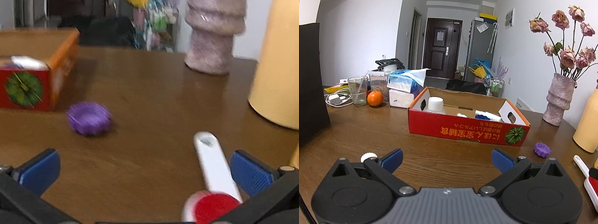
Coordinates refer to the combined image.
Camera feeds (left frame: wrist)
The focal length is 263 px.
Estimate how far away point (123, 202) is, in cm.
22.9
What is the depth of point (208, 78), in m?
0.526
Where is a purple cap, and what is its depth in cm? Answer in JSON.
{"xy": [90, 112], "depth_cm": 33.1}
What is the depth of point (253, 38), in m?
0.857
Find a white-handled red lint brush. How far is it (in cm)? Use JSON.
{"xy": [213, 169], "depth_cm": 25.2}
